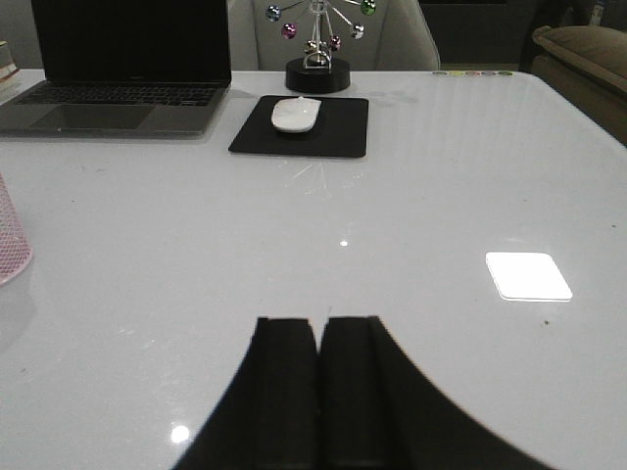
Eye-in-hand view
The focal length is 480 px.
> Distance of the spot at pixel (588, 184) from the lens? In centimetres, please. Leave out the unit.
50.3
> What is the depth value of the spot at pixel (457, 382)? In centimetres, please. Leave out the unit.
29.5
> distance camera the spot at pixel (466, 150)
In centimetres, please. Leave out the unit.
57.7
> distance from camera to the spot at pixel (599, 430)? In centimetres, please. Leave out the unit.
26.8
